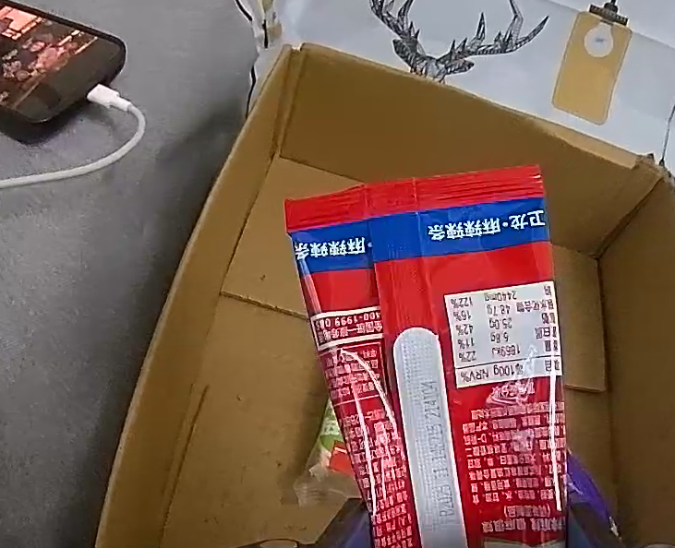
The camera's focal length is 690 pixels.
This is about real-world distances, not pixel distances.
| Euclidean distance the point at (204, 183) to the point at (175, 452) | 16.1 cm. |
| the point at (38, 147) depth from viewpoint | 29.7 cm. |
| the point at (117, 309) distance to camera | 32.4 cm. |
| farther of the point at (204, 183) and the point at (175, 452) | The point at (204, 183). |
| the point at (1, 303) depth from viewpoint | 26.5 cm. |
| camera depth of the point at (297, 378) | 40.0 cm. |
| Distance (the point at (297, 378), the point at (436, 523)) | 26.0 cm. |
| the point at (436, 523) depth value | 14.4 cm. |
